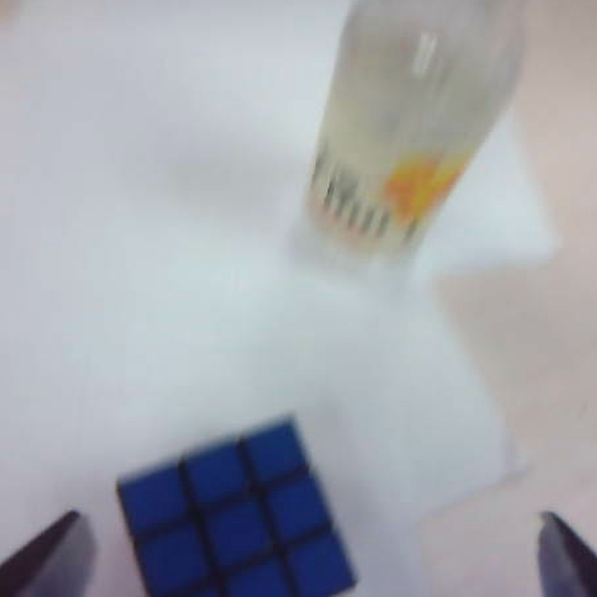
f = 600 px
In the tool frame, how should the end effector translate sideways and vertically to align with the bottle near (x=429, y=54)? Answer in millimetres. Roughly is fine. right by 26 millimetres, up by 51 millimetres
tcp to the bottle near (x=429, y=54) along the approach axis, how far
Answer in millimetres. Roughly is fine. 127 millimetres
